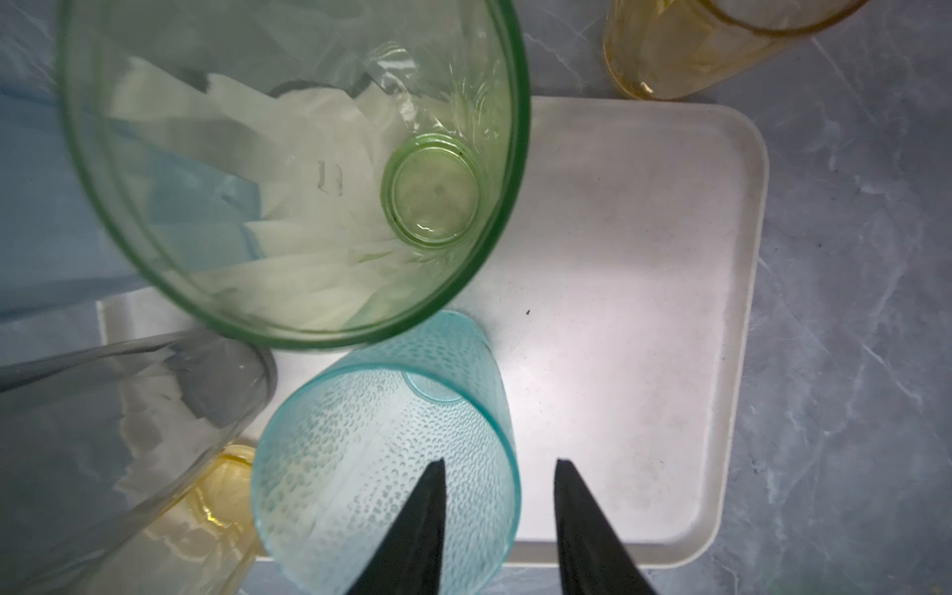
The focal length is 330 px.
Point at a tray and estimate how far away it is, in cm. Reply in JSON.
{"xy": [606, 298], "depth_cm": 20.5}
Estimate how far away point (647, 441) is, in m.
0.219
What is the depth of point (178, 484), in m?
0.148
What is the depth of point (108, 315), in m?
0.204
